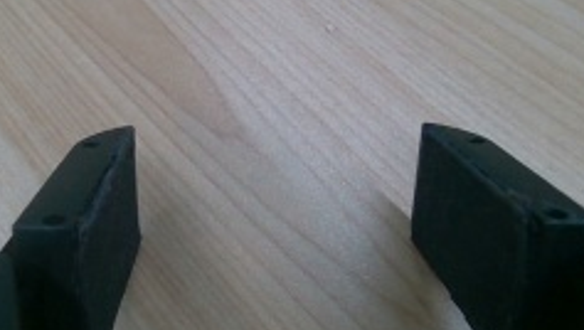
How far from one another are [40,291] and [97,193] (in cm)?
1.4

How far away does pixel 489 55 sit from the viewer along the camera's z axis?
0.13 meters

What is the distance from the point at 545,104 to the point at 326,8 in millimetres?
56

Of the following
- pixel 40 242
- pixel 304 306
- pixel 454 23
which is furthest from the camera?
pixel 454 23

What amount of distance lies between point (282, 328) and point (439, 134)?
0.04 m

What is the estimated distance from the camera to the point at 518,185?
75 millimetres

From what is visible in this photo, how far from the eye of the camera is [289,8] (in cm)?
13.6

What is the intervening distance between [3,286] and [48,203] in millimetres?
13

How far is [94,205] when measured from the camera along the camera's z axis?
0.07 meters

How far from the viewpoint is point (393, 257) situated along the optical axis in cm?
10.9

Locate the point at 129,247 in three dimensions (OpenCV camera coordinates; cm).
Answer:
(-2.8, 1.4, 9.2)

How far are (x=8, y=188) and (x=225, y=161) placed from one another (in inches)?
1.81

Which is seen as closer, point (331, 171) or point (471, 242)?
point (471, 242)

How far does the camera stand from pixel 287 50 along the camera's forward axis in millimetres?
130

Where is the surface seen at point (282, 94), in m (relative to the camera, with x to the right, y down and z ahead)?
(-0.003, -0.016, 0.124)

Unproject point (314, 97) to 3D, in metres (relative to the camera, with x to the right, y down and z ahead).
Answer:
(0.005, -0.016, 0.124)

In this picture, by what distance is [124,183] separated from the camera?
3.18 inches

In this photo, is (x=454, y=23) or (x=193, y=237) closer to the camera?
(x=193, y=237)

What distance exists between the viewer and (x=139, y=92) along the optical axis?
0.12 meters

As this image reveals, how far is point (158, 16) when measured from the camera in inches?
5.18

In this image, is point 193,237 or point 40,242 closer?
point 40,242

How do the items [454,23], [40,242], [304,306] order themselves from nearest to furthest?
[40,242] → [304,306] → [454,23]

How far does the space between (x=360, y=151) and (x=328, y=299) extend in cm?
3.3
